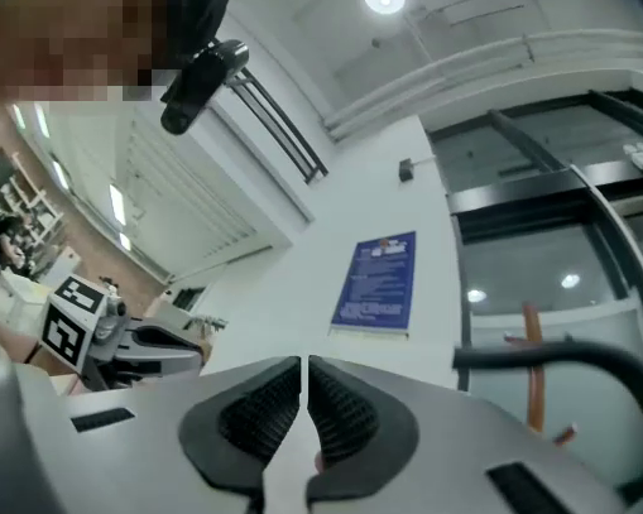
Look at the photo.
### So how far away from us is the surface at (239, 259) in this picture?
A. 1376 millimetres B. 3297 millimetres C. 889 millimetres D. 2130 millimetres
D

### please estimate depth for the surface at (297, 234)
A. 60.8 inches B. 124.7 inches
A

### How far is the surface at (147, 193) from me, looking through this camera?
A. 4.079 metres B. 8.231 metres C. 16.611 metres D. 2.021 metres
D

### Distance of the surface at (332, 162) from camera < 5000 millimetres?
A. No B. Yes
B

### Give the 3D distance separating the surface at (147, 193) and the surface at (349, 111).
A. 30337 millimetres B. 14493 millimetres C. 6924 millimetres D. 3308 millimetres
D

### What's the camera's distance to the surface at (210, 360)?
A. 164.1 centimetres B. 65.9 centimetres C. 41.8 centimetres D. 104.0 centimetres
D

